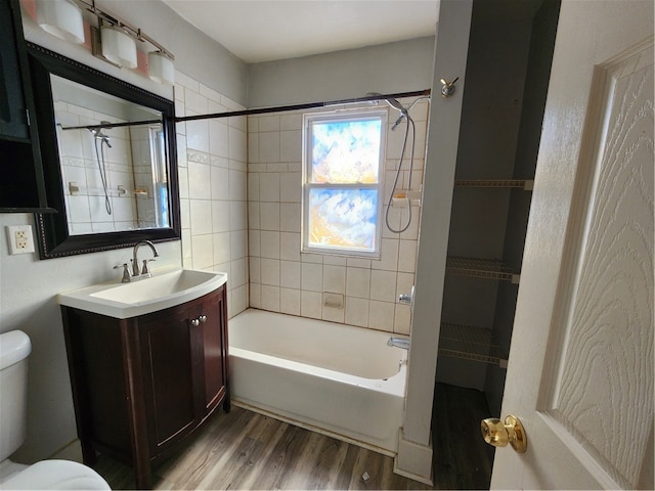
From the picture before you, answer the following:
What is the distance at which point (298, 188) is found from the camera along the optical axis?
230 centimetres

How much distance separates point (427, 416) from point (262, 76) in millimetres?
2655

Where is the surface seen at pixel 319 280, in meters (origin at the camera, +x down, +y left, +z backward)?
(0.31, 0.07, -2.37)

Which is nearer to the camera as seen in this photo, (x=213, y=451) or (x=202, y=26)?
(x=213, y=451)

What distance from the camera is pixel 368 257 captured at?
220 cm

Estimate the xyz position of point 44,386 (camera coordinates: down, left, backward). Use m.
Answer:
(0.63, 1.27, -1.21)

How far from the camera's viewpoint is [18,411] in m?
1.02

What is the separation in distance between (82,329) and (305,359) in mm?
1564

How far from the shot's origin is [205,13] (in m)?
1.67

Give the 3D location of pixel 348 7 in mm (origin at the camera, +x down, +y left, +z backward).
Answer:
(-1422, -125, -1612)

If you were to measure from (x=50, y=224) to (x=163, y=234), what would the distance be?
555mm

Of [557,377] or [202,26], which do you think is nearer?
[557,377]

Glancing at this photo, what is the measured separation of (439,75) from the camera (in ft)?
3.52

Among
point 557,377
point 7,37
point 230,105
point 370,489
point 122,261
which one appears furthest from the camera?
point 230,105

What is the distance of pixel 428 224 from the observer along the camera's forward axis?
1.15m

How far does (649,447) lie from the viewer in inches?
11.2

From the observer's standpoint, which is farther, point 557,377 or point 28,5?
point 28,5

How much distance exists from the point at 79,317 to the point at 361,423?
4.93 ft

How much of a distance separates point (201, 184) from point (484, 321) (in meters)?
2.22

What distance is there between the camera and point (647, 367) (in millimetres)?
294

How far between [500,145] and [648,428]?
1.81 m

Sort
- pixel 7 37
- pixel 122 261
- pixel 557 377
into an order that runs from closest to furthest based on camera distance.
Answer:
pixel 557 377
pixel 7 37
pixel 122 261

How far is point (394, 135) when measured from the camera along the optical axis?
2.00m
